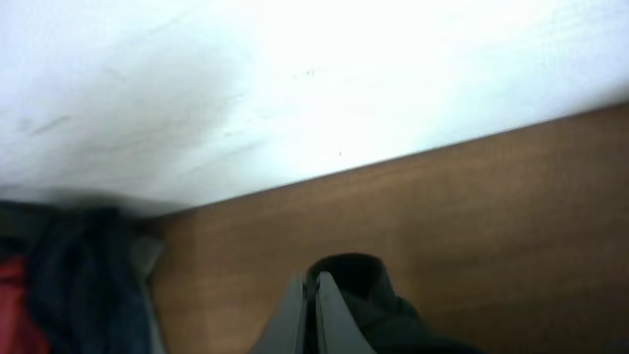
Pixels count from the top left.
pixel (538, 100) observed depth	0.279 metres
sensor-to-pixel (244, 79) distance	0.211 metres
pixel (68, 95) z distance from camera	0.201 metres
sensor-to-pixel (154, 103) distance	0.218 metres
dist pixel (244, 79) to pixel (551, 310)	0.288 metres
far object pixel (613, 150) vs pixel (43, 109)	pixel (613, 150)
